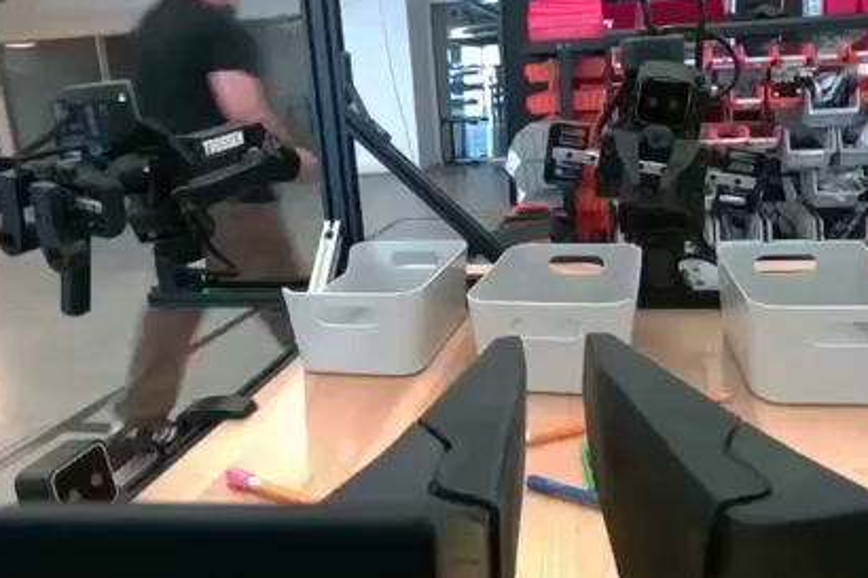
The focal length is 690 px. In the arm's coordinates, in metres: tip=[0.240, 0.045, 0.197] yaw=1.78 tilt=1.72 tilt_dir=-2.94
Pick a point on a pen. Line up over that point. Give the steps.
Pen: at (545, 485)
Going straight down, the gripper lands: below the image
Offset right in the image ≈ 0.013 m
Offset up in the image ≈ 0.289 m
Image right, in the arm's axes = (cos(yaw), sin(yaw)) = (cos(1.78), sin(1.78)) = (-0.208, 0.978)
Image up, in the arm's axes = (-sin(yaw), cos(yaw)) = (-0.978, -0.208)
Move = offset right × image right + offset up × image up = 0.013 × (-0.208, 0.978) + 0.289 × (-0.978, -0.208) = (-0.285, -0.047) m
Target = tip + move = (0.240, 0.045) + (-0.285, -0.047) = (-0.045, -0.002) m
Length of the move = √((-0.285)² + (-0.047)²) = 0.289 m
Lined up to begin with (within 0.02 m)? 0.289 ≥ 0.02, so no
